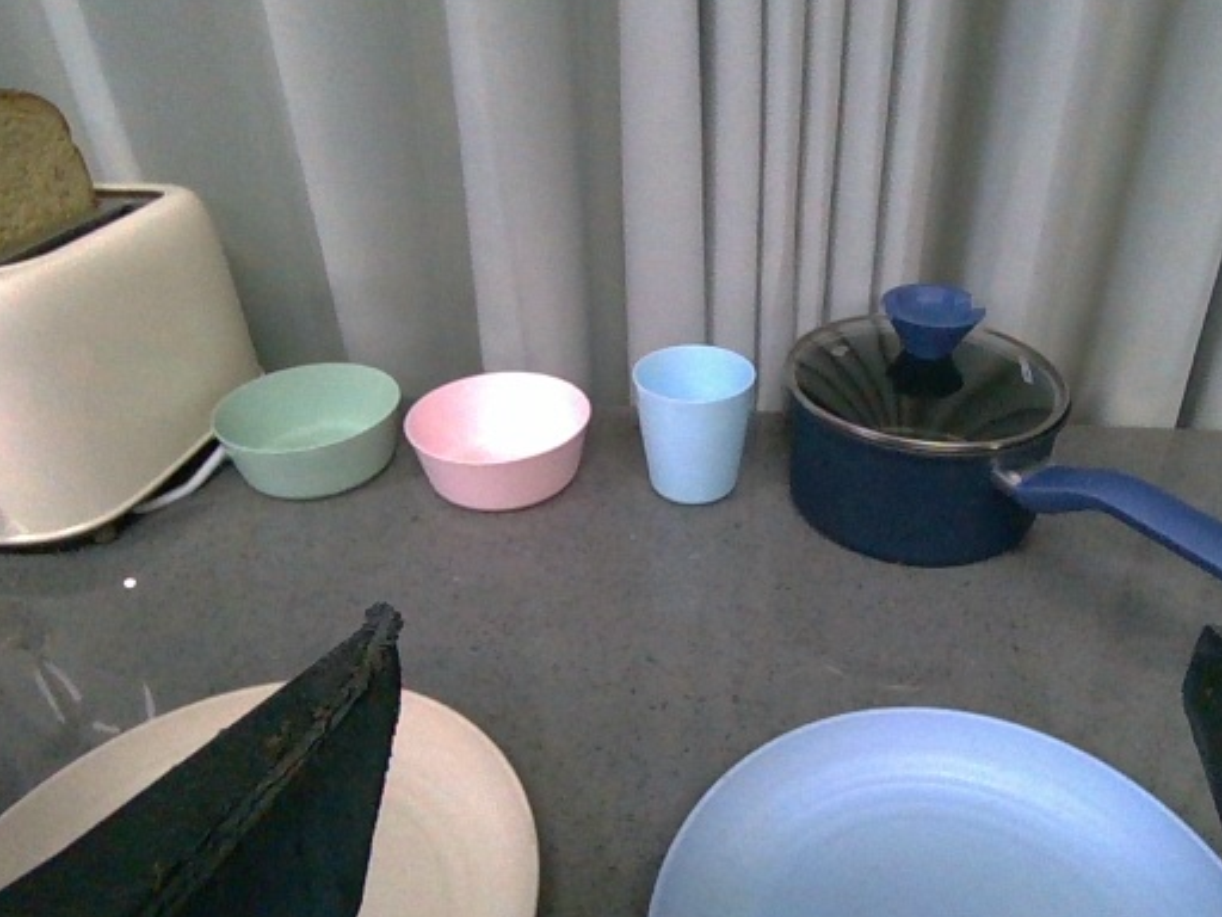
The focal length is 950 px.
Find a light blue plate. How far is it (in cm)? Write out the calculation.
Position in the image: (893, 856)
Opposite edges: (669, 854), (1213, 854)
Size in the image = 1213 − 669 = 544 px
Real size ≈ 21.2 cm
Depth = focal length × real size / size in the image = 950 × 21.2 / 544 = 37.0 cm
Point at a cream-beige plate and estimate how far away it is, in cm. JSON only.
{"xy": [449, 903], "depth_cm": 35.8}
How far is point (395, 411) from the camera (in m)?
0.638
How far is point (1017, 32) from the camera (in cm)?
57.6
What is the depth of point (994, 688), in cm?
47.3
